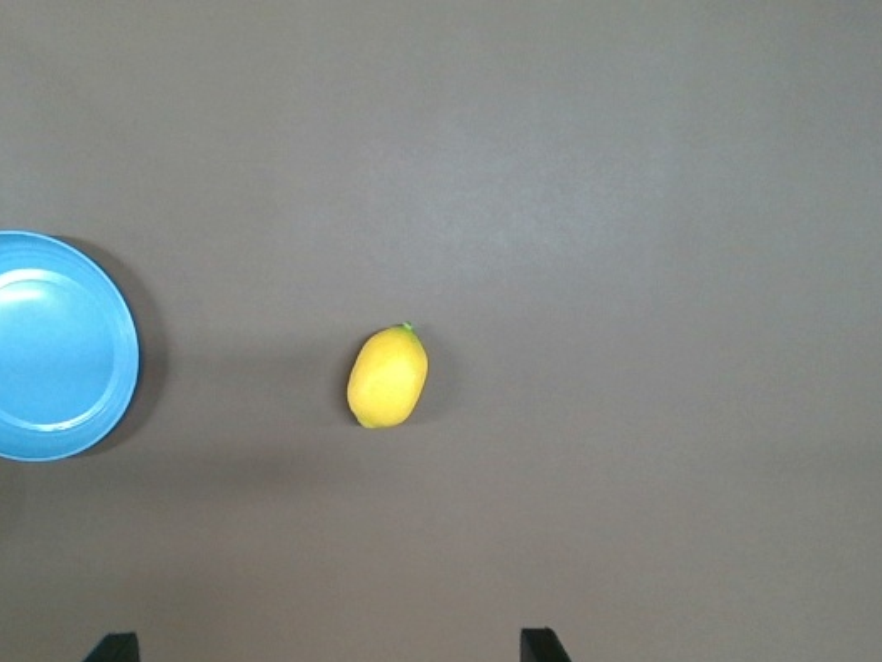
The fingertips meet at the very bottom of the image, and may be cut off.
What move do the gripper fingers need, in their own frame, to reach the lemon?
1.0 in to the right / 1.6 in up / 14.2 in forward
